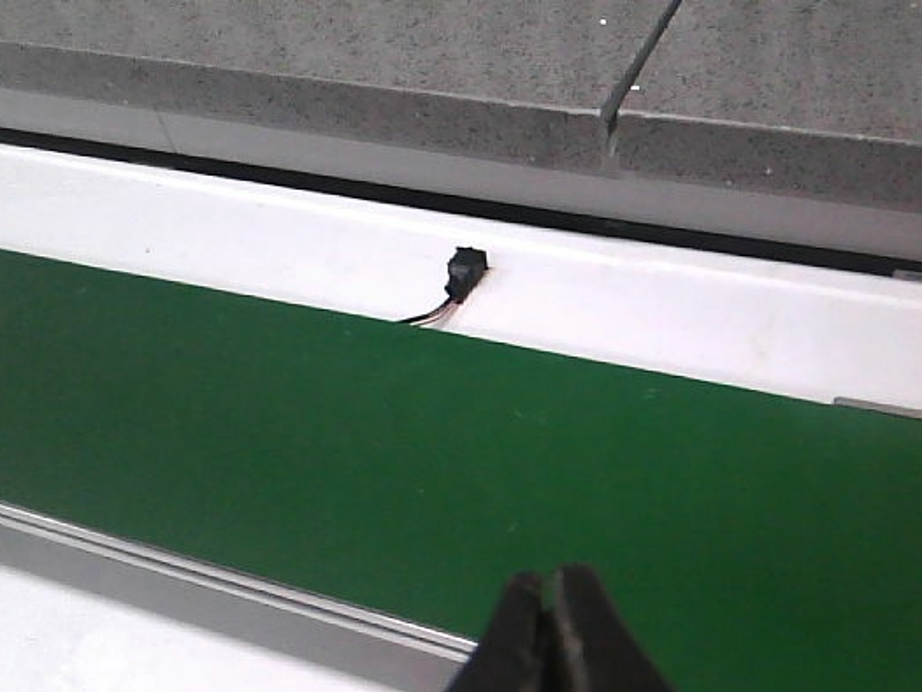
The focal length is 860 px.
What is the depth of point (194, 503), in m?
0.372
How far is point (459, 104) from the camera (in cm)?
53.3
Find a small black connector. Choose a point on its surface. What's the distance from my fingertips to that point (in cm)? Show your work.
Where the fingertips would meet: at (566, 638), depth ≈ 11.7 cm
Small black connector: at (469, 262), depth ≈ 55.5 cm
Ahead = object depth − fingertip depth = 55.5 − 11.7 = 43.8 cm
Right of the fingertips ≈ -5.0 cm
Down from the fingertips ≈ -12.1 cm
Total distance = √(ahead² + right² + down²) = √(43.8² + (-5.0)² + (-12.1)²) = 45.7 cm
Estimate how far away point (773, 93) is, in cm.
49.9
